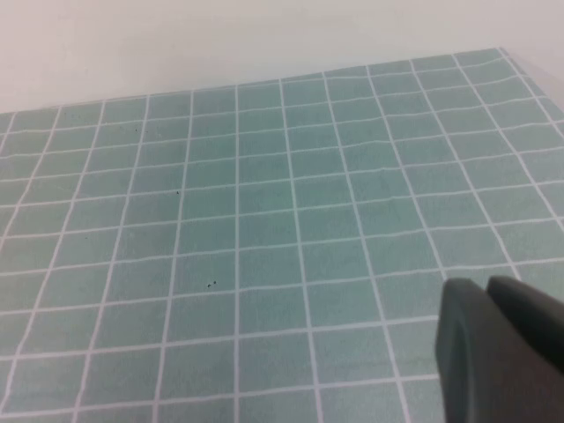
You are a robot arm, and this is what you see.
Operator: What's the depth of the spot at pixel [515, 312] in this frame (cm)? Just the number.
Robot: 9
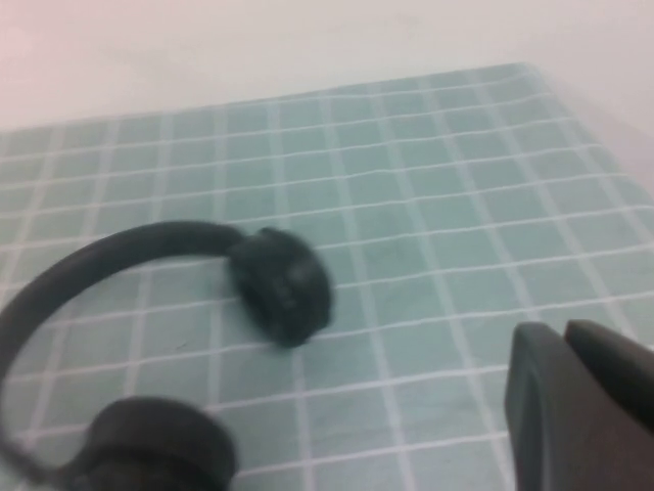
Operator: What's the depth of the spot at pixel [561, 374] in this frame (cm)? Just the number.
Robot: 9
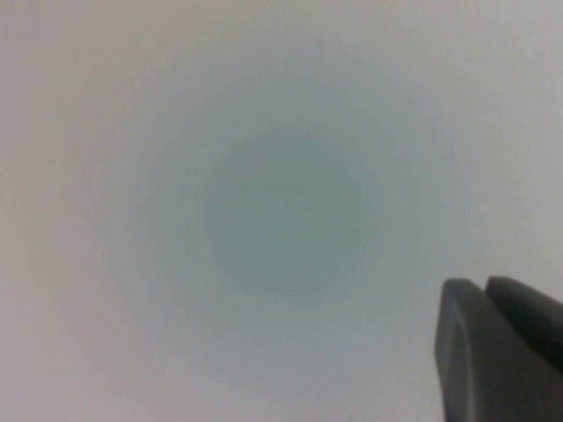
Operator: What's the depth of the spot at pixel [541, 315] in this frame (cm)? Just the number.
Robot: 9
